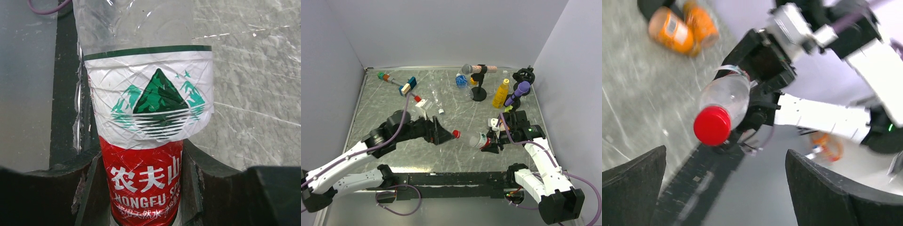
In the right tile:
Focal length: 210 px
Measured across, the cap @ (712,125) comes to 31mm.
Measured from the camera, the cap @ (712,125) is 174mm away.
